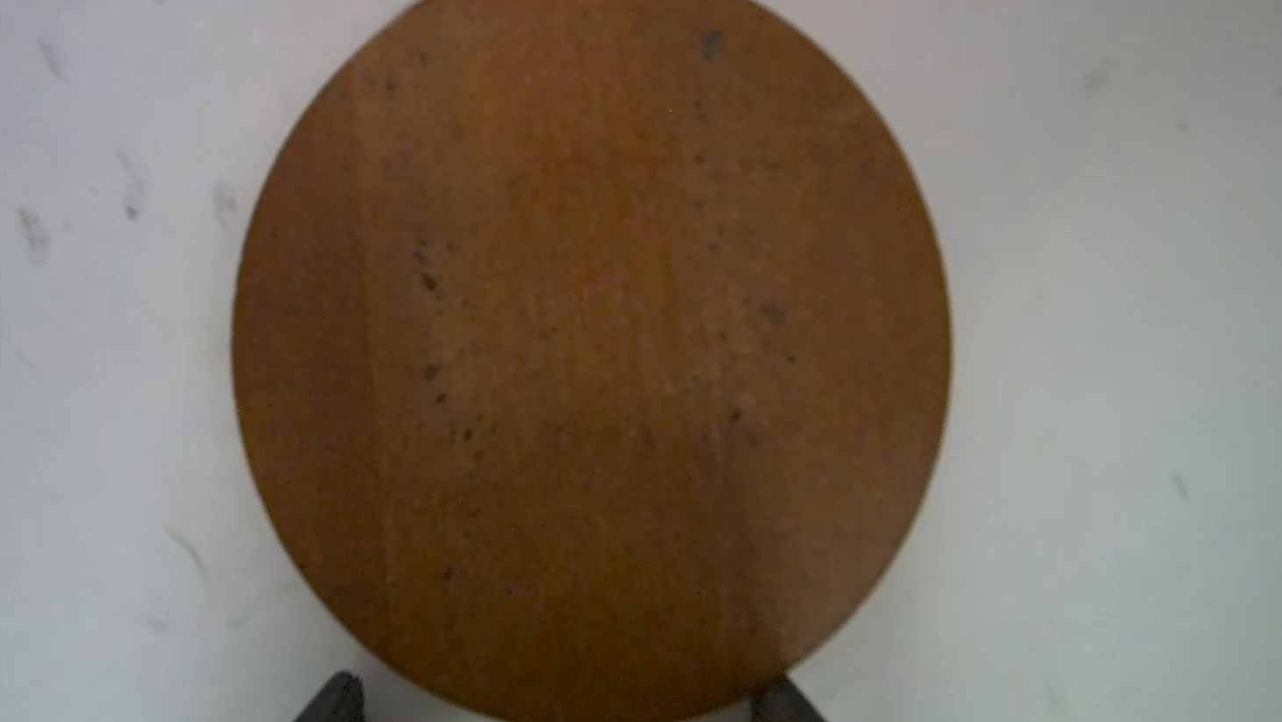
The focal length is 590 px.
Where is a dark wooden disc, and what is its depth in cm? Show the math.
Pixel: (592, 322)
Edges: (258, 203), (923, 489)
Size in the image = sqrt((923 - 258)**2 + (489 - 203)**2) = 724 px
Real size ~ 11.0 cm
Depth = focal length * real size / size in the image = 590 * 11.0 / 724 = 9.0 cm
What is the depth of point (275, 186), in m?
0.092
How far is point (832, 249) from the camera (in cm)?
9.0
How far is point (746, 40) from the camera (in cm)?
9.1
